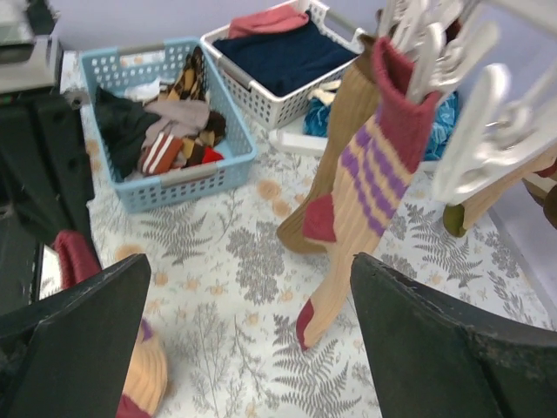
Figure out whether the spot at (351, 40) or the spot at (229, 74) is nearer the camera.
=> The spot at (229, 74)
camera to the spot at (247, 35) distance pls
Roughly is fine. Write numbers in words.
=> Seventy-one centimetres
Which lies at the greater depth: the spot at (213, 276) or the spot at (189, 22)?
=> The spot at (189, 22)
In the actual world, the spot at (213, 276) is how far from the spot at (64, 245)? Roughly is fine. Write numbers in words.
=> Thirty centimetres
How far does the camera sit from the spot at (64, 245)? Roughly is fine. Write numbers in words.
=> Twenty-three centimetres
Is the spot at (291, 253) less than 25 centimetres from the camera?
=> No
